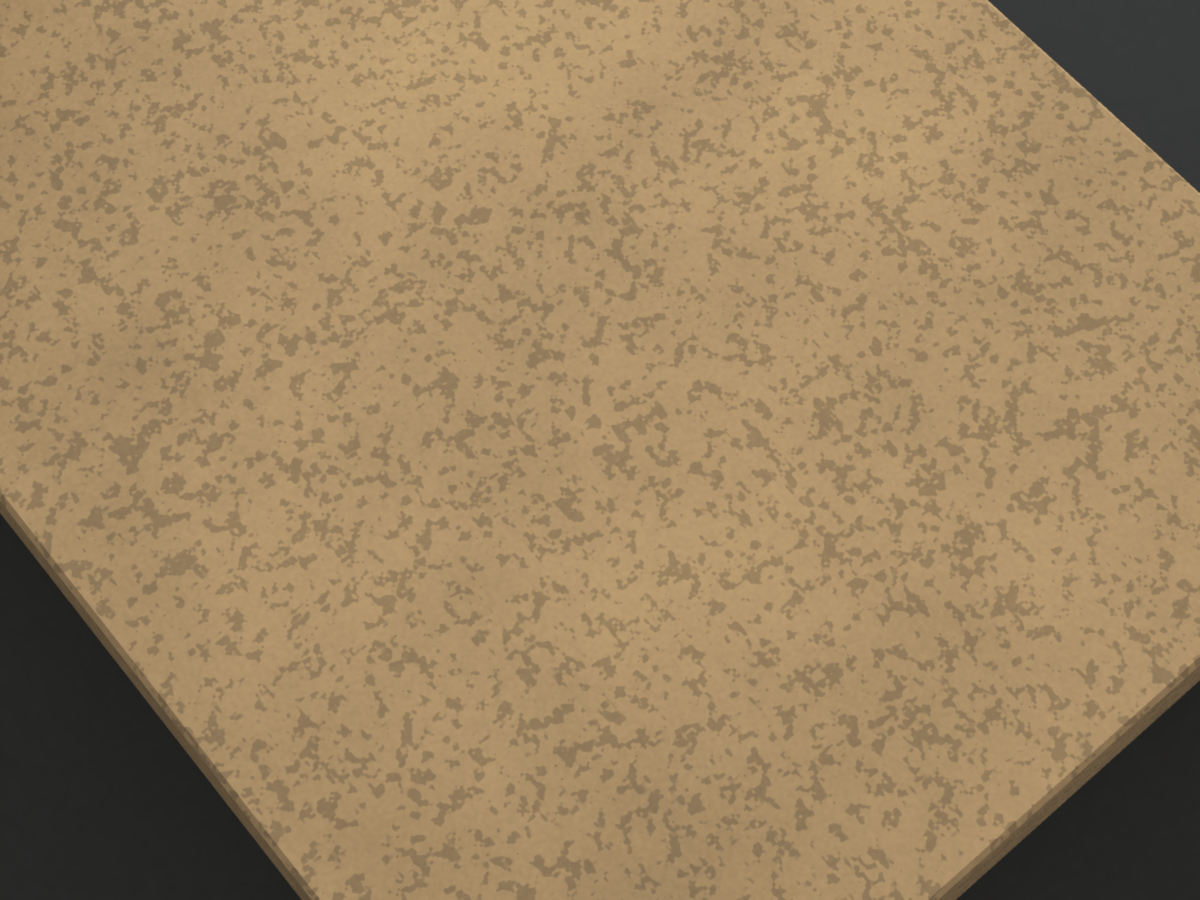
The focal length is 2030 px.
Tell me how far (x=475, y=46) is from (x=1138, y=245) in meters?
0.104

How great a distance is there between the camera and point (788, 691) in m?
0.271

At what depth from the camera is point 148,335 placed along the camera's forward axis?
291mm

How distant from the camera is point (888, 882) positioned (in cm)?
26.1

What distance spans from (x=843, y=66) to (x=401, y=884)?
0.140 meters

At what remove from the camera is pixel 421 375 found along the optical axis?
0.289 m

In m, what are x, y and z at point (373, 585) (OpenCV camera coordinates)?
(-0.031, 0.018, 0.277)

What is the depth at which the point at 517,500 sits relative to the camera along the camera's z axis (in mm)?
282

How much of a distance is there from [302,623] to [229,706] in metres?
0.015

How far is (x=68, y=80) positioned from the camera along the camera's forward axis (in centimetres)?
30.9

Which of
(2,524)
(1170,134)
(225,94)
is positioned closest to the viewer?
(225,94)

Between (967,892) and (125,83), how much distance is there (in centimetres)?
17.9

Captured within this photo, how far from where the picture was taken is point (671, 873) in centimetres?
26.1

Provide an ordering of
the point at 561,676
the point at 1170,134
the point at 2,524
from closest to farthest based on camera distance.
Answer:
the point at 561,676 → the point at 2,524 → the point at 1170,134

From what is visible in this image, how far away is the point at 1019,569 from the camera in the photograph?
27.8 cm

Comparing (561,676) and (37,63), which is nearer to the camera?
(561,676)

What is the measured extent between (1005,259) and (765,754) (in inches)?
3.28

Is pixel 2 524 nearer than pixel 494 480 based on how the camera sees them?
No

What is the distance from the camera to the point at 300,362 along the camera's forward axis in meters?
0.290

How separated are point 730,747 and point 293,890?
0.083 metres

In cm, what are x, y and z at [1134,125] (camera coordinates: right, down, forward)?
(9.7, -5.9, 36.8)

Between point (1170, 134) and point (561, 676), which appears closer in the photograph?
point (561, 676)

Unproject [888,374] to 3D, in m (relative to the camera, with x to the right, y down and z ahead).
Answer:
(0.041, -0.011, 0.290)
